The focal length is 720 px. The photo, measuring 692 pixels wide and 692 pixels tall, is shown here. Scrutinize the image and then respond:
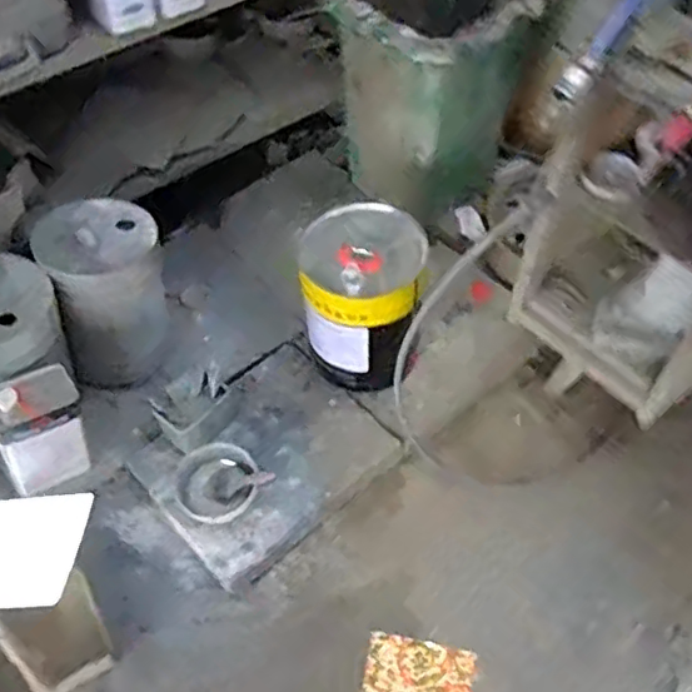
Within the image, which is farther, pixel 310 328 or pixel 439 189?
pixel 439 189

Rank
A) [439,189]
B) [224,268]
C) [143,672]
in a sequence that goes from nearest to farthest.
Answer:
[143,672], [439,189], [224,268]

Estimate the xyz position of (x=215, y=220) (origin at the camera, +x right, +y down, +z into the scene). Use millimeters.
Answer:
(-396, -372, 2173)

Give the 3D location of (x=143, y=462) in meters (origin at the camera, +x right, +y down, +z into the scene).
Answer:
(-0.471, 0.271, 1.616)

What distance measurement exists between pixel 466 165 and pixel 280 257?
2.088ft

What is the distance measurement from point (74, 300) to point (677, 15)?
1.208 meters

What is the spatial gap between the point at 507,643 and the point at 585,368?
1.941 feet

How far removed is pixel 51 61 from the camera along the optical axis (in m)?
1.479

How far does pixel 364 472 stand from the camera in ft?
5.211

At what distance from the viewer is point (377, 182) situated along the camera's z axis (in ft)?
6.845

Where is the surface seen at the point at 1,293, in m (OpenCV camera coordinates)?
(-0.715, -0.107, 1.455)

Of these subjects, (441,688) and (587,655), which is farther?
(587,655)

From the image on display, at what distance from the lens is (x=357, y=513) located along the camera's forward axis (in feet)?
5.103

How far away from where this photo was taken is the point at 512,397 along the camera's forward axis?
65.21 inches

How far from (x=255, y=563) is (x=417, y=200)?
1.069 m

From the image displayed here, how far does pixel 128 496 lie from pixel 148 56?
1.292 metres

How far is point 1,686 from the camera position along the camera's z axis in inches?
48.78

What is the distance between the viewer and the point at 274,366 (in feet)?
5.788

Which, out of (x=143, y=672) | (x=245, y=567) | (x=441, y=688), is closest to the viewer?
(x=441, y=688)

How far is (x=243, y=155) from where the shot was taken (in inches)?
81.62

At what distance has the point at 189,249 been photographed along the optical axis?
2.195 m

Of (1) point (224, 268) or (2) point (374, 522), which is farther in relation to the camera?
(1) point (224, 268)

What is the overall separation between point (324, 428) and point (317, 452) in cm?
6.0
